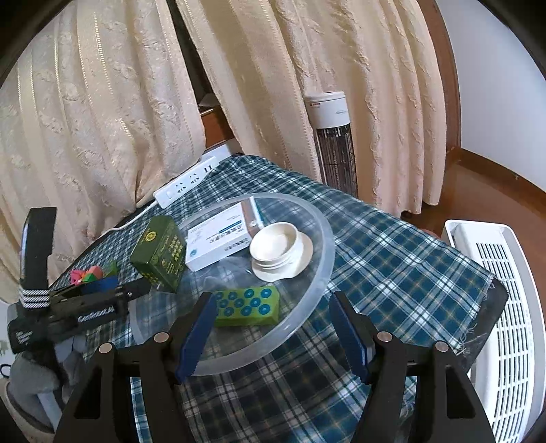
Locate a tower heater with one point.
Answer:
(333, 136)

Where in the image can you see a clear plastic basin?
(321, 273)

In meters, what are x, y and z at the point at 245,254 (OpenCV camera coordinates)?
(-0.032, 0.016, 0.232)

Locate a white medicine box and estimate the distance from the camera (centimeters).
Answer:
[218, 239], 22.7 centimeters

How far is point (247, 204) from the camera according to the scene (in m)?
0.250

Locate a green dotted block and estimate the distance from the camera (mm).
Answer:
(249, 307), 164 mm

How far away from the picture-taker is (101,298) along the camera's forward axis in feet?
0.404

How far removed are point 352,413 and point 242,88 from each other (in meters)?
0.654

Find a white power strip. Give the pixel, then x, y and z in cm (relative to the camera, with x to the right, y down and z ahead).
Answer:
[184,184], at (-21.6, -13.3, 46.4)

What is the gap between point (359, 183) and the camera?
828mm

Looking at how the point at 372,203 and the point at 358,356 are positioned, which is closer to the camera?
the point at 358,356

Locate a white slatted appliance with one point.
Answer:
(508, 309)

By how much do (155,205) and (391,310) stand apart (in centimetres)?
55.1

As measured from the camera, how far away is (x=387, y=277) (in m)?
0.157

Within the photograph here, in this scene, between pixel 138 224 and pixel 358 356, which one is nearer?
pixel 358 356

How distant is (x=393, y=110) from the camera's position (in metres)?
0.679

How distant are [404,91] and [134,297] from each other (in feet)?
3.753

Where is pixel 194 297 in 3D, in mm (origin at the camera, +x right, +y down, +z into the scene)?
(-86, 62, 210)

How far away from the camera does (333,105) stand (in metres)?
0.453

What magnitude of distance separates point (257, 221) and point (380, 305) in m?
0.146

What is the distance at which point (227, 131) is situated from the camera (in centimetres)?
55.4

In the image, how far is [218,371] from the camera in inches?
4.38

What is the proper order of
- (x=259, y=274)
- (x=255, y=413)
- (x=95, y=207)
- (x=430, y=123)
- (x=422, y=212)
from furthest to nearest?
(x=422, y=212) → (x=430, y=123) → (x=95, y=207) → (x=259, y=274) → (x=255, y=413)
